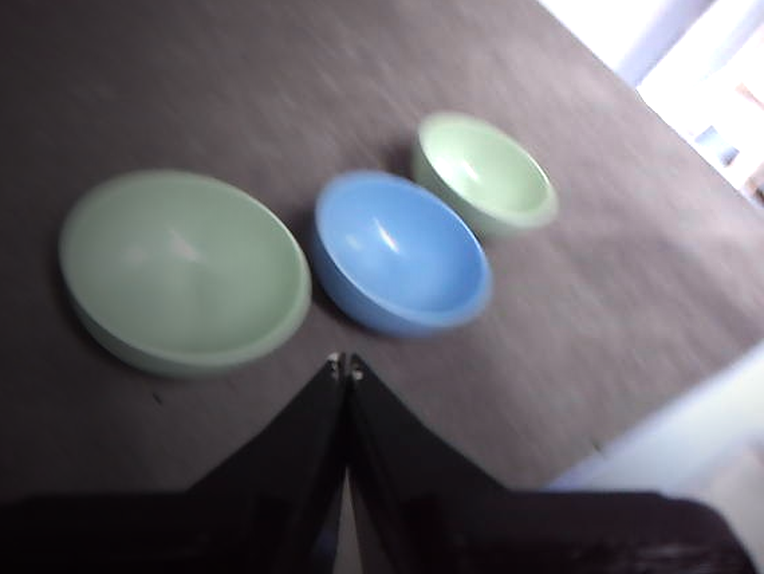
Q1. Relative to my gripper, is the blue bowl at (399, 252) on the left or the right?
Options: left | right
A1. right

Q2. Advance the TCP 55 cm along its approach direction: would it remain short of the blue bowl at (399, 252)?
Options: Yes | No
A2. No

